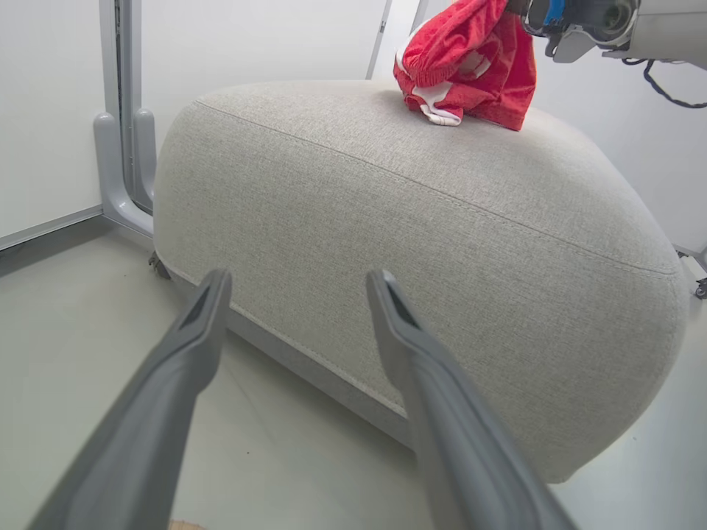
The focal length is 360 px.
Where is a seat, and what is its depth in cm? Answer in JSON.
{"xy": [414, 221], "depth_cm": 29.4}
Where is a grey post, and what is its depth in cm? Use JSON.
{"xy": [124, 132], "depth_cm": 63.3}
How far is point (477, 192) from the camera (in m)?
0.29
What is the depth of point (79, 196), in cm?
60.4
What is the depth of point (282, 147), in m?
0.35
